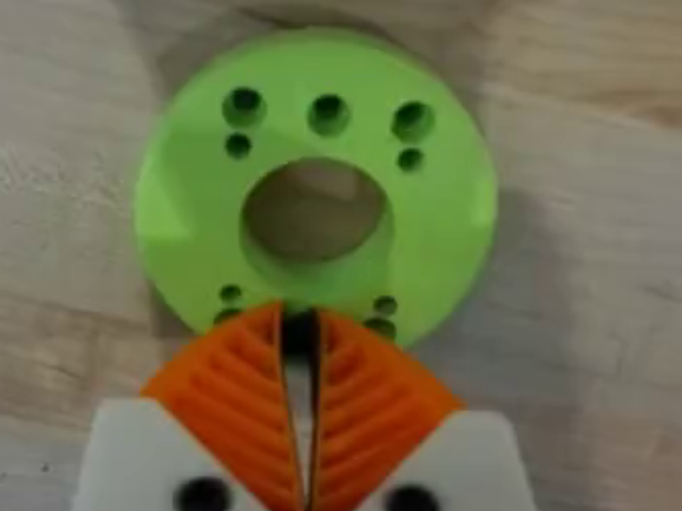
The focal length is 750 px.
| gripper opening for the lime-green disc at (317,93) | 8.5 centimetres. |
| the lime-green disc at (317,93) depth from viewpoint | 16.7 centimetres. |
